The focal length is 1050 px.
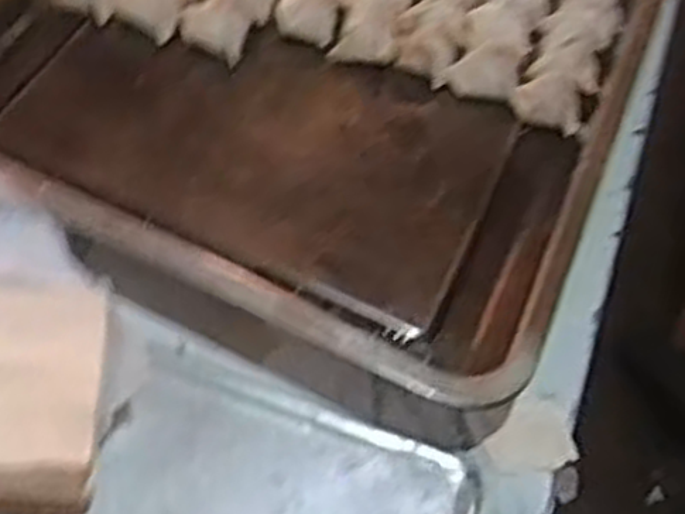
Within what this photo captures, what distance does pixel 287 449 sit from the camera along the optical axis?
530 mm

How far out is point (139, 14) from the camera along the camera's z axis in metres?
0.677

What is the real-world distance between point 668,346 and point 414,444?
2.872ft

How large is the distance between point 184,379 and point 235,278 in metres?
0.058

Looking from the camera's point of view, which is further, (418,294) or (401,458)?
(418,294)

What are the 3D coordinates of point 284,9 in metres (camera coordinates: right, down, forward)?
(-0.039, -0.167, 0.697)

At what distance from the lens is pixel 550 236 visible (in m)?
0.586

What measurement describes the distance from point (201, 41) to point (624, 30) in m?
0.283

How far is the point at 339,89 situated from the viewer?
69.0 cm

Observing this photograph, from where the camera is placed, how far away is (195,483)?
516mm

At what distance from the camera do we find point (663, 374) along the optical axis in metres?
1.341

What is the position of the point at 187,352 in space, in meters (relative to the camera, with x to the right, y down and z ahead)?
(-0.082, 0.050, 0.554)

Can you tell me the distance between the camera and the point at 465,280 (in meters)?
0.597

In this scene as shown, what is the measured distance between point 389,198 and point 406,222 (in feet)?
0.066

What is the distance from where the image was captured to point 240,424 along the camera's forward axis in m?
0.534

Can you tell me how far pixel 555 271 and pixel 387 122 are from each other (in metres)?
0.163

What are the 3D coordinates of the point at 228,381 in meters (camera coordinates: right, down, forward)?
(-0.059, 0.064, 0.547)

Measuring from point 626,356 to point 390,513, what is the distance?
0.877m

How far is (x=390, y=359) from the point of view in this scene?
1.737ft
